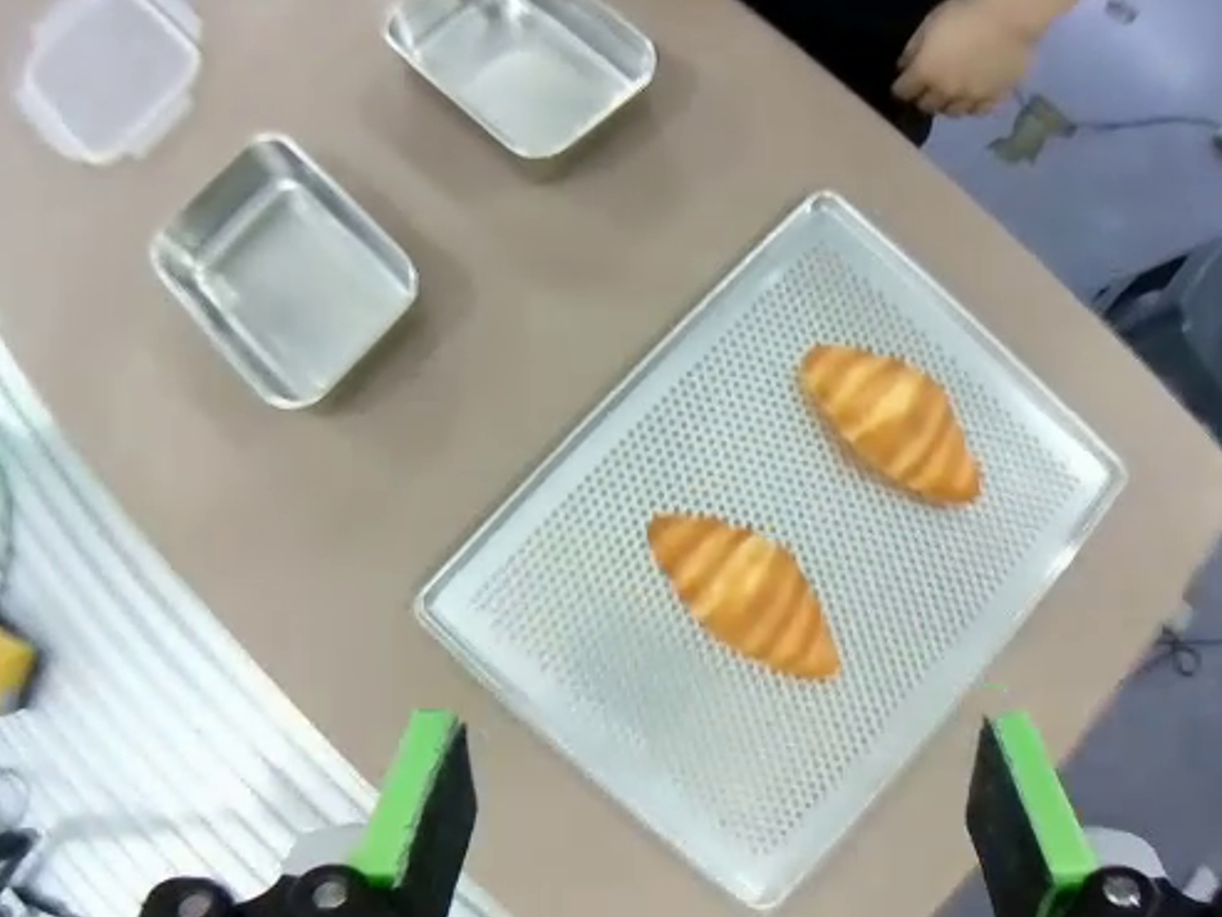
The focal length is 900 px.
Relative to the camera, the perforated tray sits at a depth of 561 mm.
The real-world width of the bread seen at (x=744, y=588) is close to 67 mm.
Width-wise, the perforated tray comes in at 408 mm.
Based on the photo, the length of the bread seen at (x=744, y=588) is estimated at 124 mm.
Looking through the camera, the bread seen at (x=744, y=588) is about 531 mm away.
